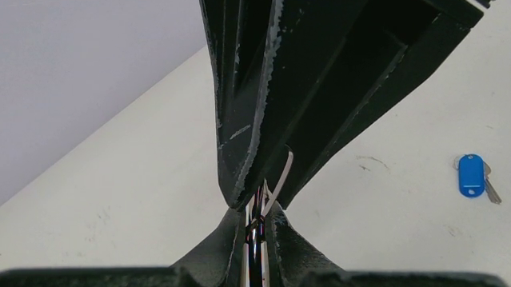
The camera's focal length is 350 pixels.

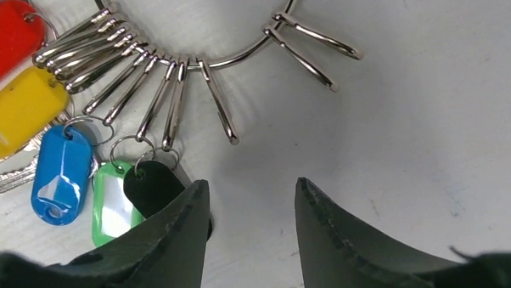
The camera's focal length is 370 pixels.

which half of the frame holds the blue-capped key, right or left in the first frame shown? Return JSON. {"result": "right"}
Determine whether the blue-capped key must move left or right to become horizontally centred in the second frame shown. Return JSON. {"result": "right"}
